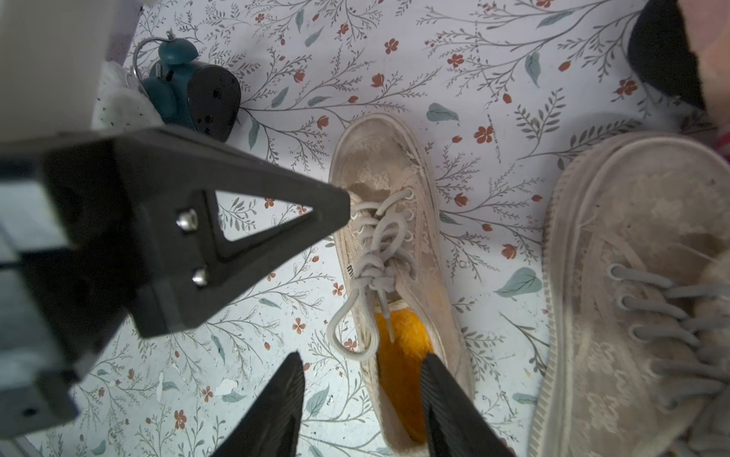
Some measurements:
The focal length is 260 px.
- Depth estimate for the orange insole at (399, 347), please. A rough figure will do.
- about 17 cm
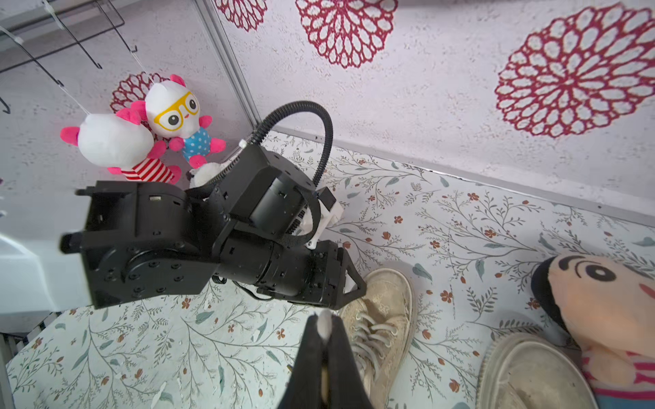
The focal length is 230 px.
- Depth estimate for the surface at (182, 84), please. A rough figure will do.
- about 54 cm
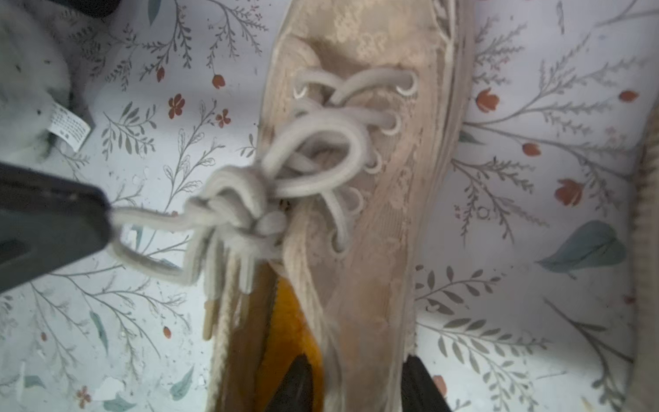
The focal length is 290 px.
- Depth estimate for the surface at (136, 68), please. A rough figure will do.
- about 25 cm
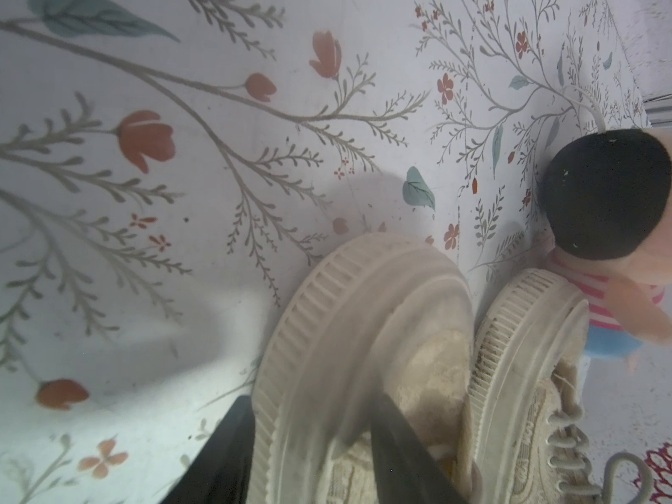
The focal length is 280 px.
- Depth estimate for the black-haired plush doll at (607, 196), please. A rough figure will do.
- about 20 cm
